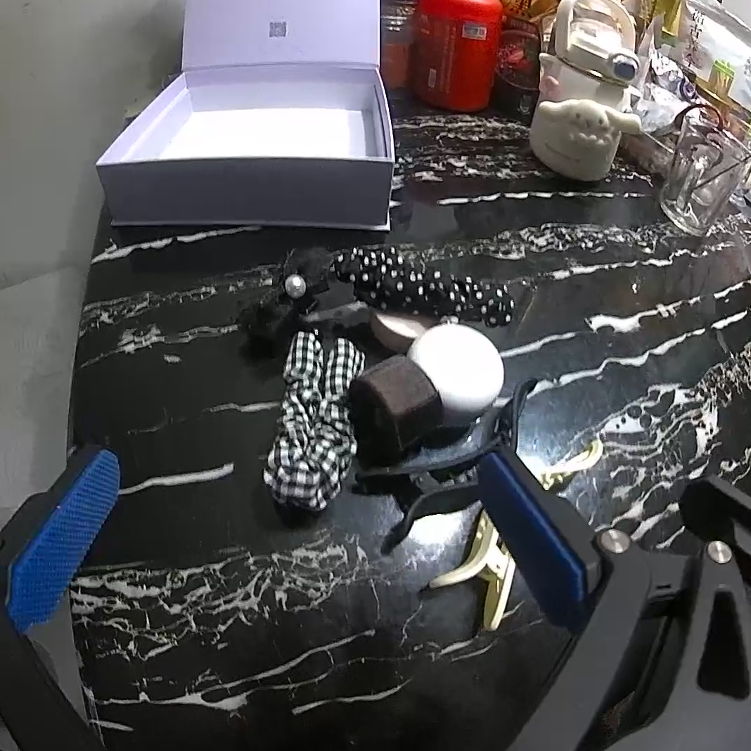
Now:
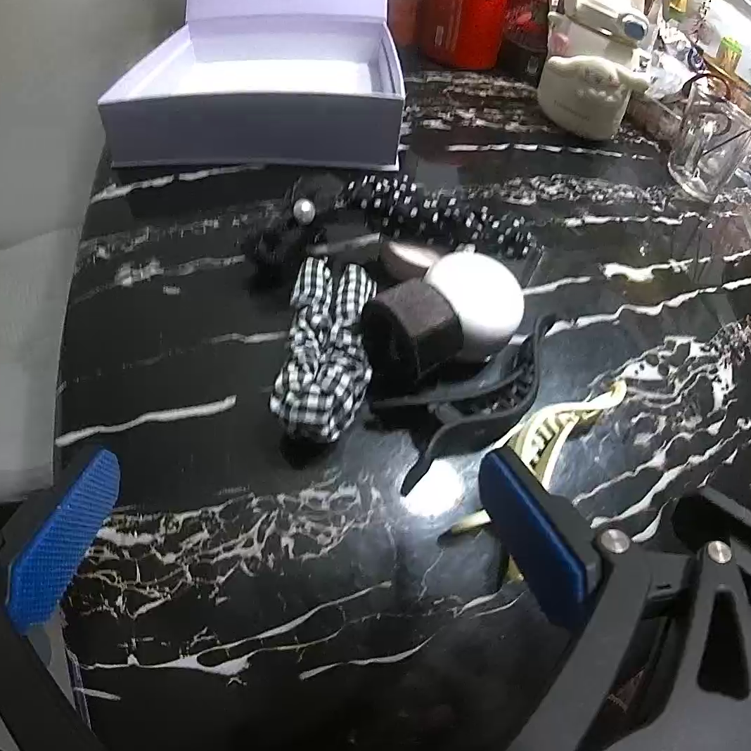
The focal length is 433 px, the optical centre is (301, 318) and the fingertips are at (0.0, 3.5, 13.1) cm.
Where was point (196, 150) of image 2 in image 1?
[193, 212]
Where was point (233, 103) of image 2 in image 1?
[227, 167]
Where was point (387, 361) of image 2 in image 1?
[373, 430]
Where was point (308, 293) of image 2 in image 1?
[299, 367]
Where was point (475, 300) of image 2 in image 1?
[456, 375]
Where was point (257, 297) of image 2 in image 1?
[252, 365]
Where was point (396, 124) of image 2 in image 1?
[387, 183]
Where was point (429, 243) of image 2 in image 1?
[415, 314]
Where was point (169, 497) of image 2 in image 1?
[174, 554]
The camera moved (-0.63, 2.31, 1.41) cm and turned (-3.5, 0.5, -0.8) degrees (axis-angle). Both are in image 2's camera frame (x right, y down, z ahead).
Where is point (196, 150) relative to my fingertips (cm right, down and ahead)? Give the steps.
Same point in image 1: (193, 212)
Lens distortion: too large to triangulate
Estimated depth ~ 29.8 cm
Right of the camera ~ -7.8 cm
Down from the camera ~ -12.4 cm
Offset = (right, down, depth) - fingertips = (-7.8, -12.4, 29.8) - (0.0, 3.5, 13.1) = (-7.8, -15.9, 16.7) cm
Between the fingers? no
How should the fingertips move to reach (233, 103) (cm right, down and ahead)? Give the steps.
Same point in image 1: (227, 167)
Lens distortion: too large to triangulate
Estimated depth ~ 26.4 cm
Right of the camera ~ -4.6 cm
Down from the camera ~ -14.5 cm
Offset = (right, down, depth) - fingertips = (-4.6, -14.5, 26.4) - (0.0, 3.5, 13.1) = (-4.6, -18.0, 13.3) cm
Between the fingers? no
